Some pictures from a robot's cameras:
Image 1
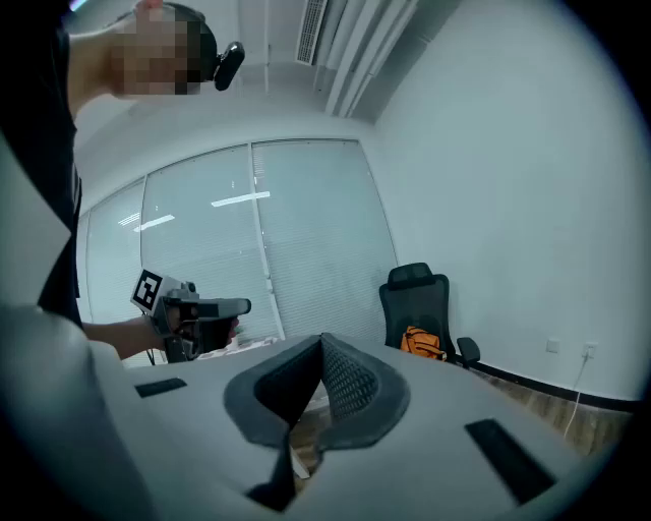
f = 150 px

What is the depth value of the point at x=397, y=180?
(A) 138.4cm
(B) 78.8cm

(A) 138.4cm

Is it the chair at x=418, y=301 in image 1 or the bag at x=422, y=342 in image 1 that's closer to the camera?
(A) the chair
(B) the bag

(B) the bag

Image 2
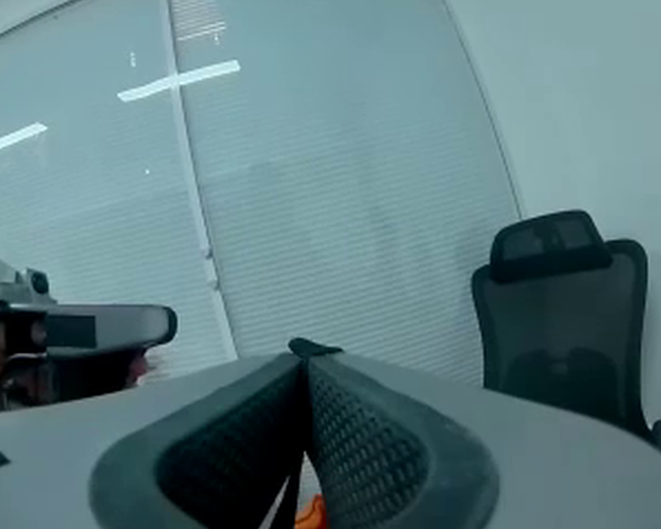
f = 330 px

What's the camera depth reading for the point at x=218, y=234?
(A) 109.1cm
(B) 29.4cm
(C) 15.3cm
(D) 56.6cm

(A) 109.1cm

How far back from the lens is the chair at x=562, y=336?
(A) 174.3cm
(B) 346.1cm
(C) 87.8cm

(C) 87.8cm

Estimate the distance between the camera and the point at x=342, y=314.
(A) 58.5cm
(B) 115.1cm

(B) 115.1cm

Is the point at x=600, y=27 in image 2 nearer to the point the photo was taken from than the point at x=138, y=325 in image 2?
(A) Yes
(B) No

(B) No

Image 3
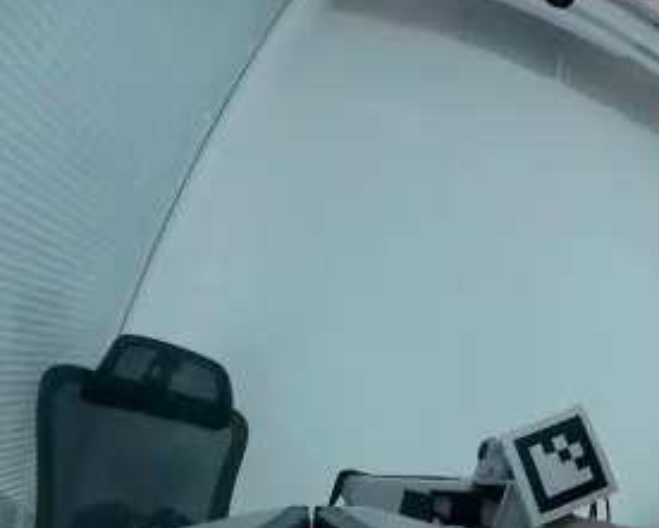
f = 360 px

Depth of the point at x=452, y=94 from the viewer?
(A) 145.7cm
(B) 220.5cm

(A) 145.7cm

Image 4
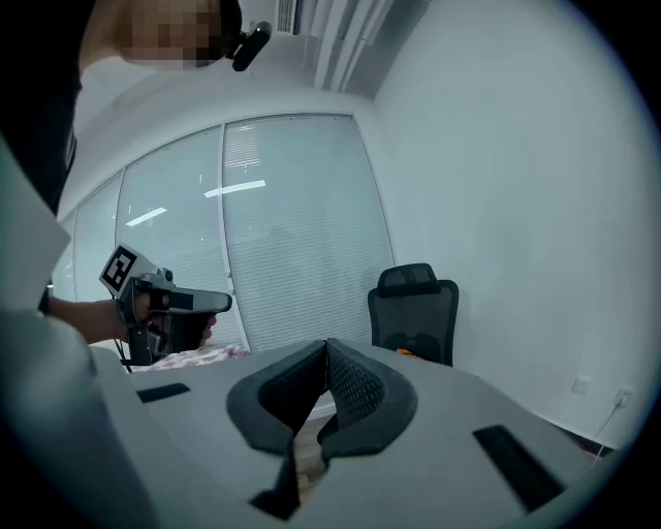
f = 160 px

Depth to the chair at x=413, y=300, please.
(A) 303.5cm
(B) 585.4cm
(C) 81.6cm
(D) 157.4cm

(C) 81.6cm

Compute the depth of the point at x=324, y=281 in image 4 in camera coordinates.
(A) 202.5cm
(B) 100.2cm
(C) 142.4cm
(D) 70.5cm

(B) 100.2cm

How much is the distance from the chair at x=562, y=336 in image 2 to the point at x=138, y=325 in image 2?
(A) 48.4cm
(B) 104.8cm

(B) 104.8cm

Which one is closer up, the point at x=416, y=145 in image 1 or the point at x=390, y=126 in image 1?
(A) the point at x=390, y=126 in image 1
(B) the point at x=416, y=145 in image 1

(B) the point at x=416, y=145 in image 1

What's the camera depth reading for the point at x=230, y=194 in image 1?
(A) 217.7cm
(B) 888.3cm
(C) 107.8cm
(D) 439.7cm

(C) 107.8cm

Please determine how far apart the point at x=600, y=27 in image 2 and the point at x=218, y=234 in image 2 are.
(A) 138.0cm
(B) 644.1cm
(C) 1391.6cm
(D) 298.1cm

(A) 138.0cm

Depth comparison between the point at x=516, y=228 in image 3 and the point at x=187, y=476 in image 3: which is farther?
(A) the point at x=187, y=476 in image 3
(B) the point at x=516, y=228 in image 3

(B) the point at x=516, y=228 in image 3

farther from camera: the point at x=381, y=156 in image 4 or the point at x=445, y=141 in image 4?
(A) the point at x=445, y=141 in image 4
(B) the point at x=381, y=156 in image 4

(B) the point at x=381, y=156 in image 4

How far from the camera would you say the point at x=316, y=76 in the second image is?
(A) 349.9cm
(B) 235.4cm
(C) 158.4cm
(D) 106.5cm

(D) 106.5cm

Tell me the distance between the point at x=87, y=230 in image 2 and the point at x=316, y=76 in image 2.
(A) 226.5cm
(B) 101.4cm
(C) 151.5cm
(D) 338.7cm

(B) 101.4cm

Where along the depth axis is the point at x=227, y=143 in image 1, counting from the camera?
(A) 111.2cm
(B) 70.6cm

(A) 111.2cm

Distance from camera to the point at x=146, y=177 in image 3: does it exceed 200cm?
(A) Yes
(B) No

(B) No

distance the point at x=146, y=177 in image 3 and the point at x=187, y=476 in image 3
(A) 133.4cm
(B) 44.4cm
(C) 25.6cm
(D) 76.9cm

(D) 76.9cm

